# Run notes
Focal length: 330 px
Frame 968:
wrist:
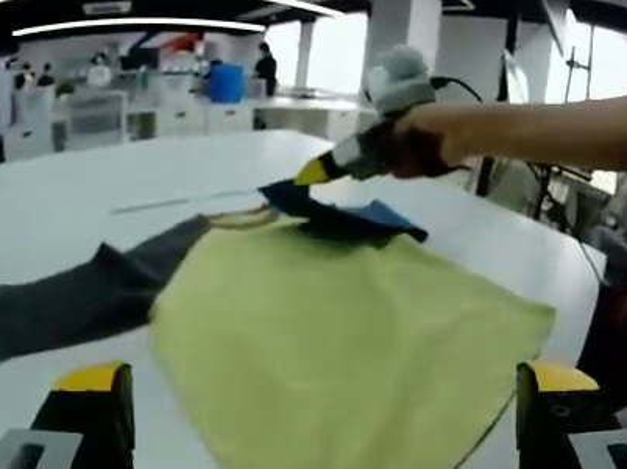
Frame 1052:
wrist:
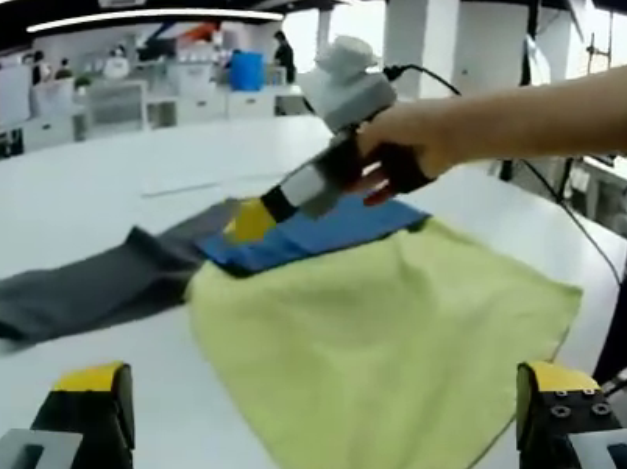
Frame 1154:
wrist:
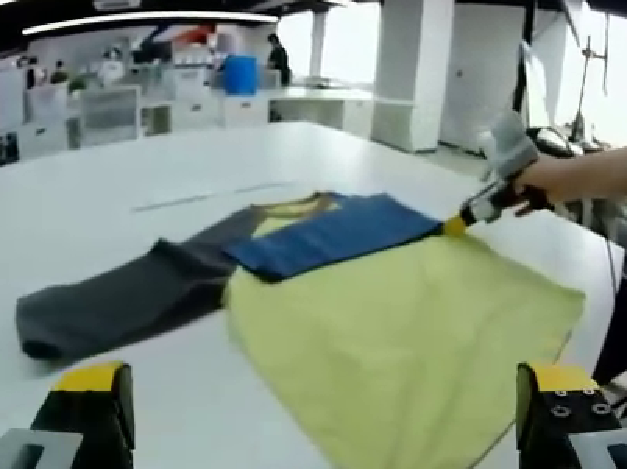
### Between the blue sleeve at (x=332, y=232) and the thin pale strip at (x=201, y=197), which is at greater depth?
thin pale strip

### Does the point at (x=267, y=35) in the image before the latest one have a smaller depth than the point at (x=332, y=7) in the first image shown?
no

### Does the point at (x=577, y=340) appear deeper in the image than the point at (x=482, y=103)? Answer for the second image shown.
yes

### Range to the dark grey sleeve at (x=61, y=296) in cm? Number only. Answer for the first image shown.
26.2

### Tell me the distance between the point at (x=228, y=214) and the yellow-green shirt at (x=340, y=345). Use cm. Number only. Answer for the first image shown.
29.4

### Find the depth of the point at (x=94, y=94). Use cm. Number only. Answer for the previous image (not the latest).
168.4

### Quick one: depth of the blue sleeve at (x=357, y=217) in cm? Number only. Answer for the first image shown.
45.3

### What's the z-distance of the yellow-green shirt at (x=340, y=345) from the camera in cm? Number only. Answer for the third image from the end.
26.8

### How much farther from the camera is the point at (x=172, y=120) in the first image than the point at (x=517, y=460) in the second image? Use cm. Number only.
197.4

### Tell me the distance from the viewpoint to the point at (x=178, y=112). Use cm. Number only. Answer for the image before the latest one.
210.8

